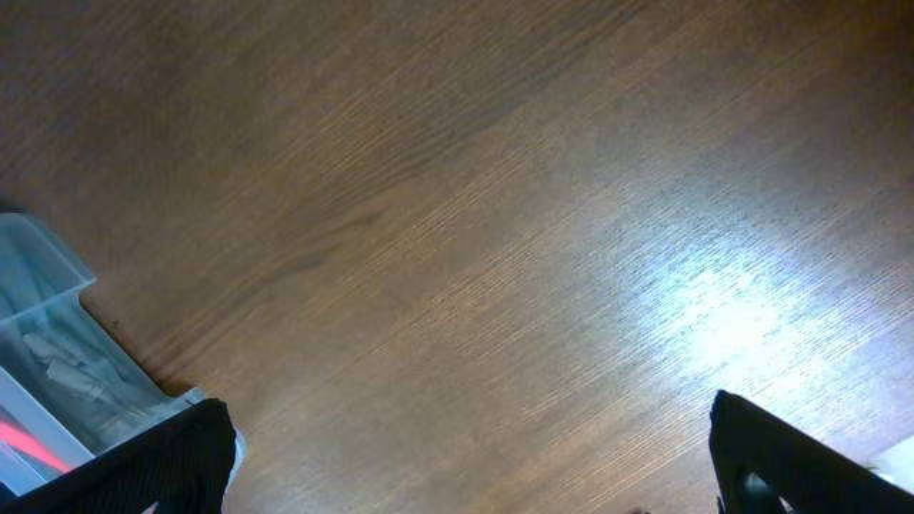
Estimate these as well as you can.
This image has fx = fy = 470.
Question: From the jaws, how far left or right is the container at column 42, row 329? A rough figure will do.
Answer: Should be 12 inches to the left.

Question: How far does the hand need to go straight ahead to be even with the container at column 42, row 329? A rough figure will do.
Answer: 8 inches or so.

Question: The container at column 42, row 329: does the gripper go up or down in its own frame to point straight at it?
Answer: Move the gripper down.

